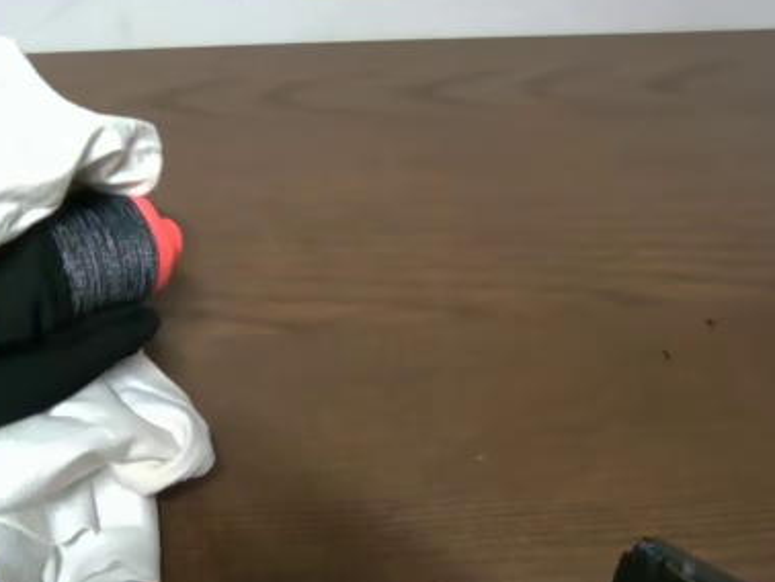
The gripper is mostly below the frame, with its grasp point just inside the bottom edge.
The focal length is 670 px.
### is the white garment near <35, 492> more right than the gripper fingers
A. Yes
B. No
B.

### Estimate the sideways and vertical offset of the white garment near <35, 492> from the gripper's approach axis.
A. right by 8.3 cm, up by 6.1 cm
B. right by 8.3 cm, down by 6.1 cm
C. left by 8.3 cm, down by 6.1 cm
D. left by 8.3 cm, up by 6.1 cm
C.

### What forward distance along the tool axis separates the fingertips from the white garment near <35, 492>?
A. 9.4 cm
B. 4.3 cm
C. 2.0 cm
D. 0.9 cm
A.

